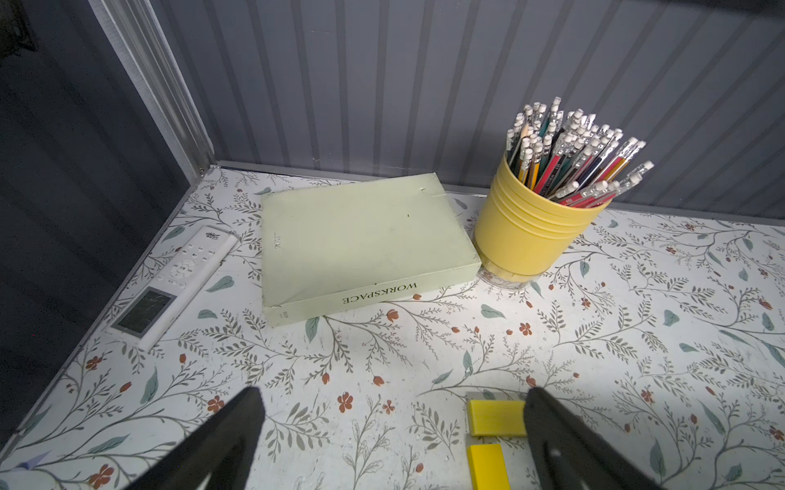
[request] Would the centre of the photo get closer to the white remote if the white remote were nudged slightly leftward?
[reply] No.
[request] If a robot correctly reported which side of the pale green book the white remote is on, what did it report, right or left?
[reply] Left.
